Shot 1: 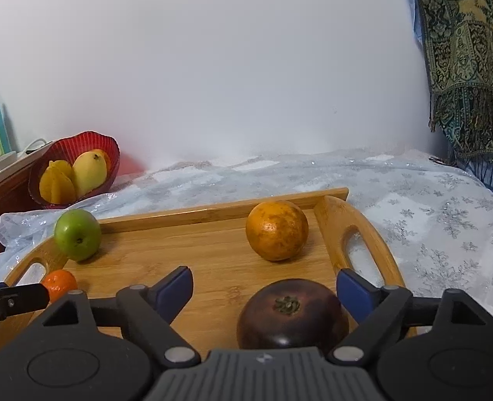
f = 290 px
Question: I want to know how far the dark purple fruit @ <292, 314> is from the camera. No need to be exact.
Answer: about 14 cm

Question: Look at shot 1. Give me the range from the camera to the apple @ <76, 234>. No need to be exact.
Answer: about 27 cm

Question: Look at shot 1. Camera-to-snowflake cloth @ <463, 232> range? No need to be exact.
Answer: about 25 cm

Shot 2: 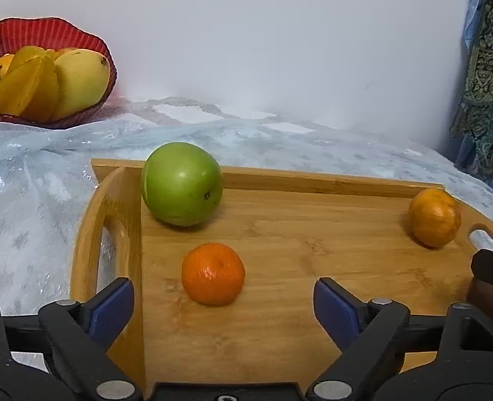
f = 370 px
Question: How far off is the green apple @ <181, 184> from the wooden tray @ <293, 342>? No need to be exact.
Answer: about 12 cm

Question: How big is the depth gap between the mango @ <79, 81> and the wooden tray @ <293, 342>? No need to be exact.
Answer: about 18 cm

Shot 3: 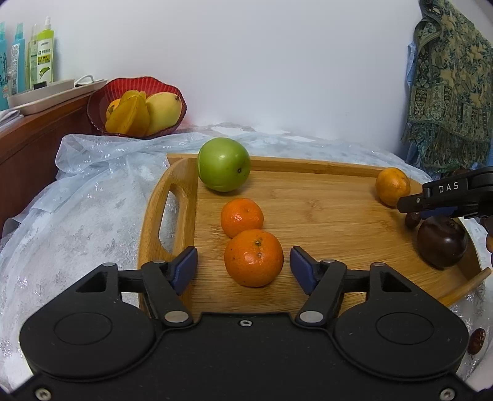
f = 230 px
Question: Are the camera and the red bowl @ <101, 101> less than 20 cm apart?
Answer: no

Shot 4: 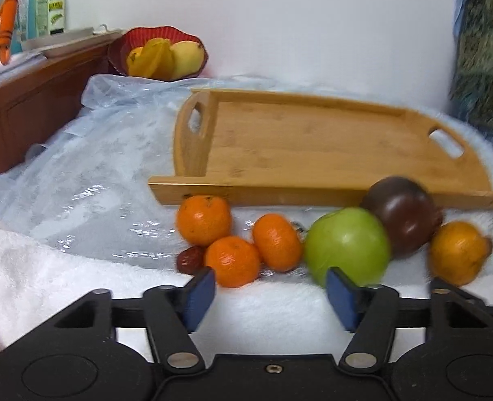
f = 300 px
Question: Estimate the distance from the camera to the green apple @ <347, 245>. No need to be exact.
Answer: about 17 cm

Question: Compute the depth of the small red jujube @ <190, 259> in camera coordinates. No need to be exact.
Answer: about 20 cm

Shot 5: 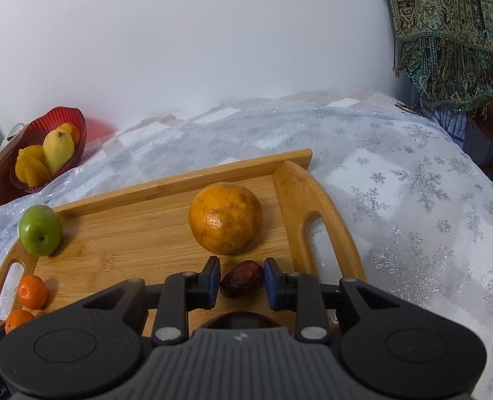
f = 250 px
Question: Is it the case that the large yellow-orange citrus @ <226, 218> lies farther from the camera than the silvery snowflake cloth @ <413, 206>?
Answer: no

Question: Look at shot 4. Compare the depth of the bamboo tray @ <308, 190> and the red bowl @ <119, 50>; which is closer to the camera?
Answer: the bamboo tray

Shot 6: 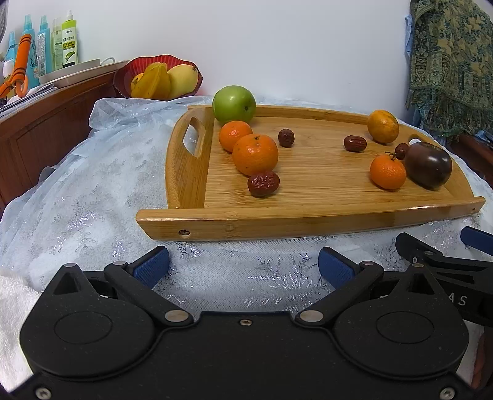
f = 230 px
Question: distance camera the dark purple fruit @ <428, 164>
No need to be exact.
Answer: about 19 cm

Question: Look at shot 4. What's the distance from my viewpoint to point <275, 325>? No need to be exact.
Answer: about 17 cm

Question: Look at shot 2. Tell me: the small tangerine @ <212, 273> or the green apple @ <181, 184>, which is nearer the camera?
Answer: the small tangerine

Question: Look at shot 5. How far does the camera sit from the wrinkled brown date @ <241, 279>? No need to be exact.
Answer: about 13 cm

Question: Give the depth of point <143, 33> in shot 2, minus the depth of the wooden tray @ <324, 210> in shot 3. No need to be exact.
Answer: 30 cm

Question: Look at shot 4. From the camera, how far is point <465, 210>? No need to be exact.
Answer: about 27 cm

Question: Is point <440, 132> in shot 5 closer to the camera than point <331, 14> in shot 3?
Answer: yes

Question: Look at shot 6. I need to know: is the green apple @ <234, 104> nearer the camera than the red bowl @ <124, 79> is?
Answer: yes

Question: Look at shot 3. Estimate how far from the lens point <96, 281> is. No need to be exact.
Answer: about 8 cm

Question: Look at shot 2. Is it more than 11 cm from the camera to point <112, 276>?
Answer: yes

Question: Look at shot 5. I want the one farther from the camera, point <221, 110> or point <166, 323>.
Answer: point <221, 110>

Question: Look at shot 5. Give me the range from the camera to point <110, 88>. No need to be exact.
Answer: about 48 cm

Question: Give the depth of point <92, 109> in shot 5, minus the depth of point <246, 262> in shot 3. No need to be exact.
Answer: 36 cm

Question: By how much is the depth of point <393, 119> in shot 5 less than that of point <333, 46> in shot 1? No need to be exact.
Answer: 20 cm

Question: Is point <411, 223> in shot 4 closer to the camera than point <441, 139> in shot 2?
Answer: yes

